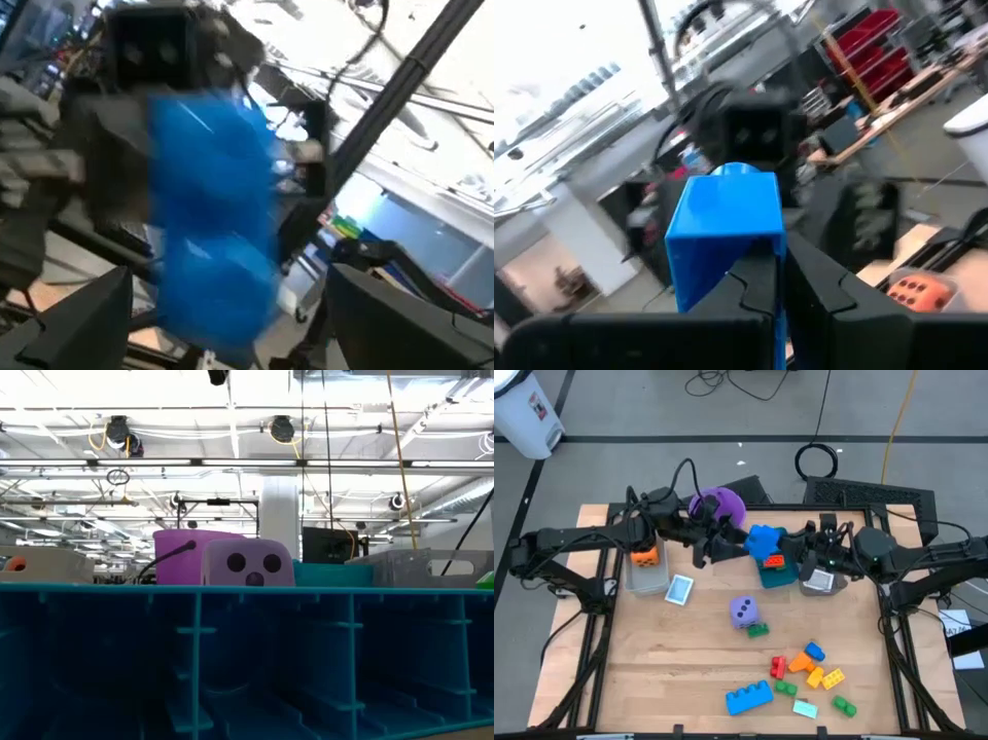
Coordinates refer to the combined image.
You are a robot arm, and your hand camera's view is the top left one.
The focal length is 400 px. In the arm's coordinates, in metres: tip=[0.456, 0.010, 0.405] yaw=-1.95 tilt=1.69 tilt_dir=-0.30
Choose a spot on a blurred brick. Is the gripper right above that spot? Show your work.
Blurred brick: pixel (212, 229)
Spot straight below the gripper: (227, 277)
Gap right in the picture ≈ -0.012 m
Gap up in the picture ≈ -0.003 m
Picture right, in the arm's axes = (cos(yaw), sin(yaw)) = (cos(-1.95), sin(-1.95)) = (-0.370, -0.929)
Picture up, in the arm's axes = (-sin(yaw), cos(yaw)) = (0.929, -0.370)
Move = gap right × picture right + gap up × picture up = -0.012 × (-0.370, -0.929) + (-0.003) × (0.929, -0.370) = (0.002, 0.012) m
Goal = tip + move = (0.456, 0.010) + (0.002, 0.012) = (0.458, 0.022) m
Distance to move = √(0.002² + 0.012²) = 0.012 m
Lined up (within 0.02 m)? 0.012 < 0.02, so yes
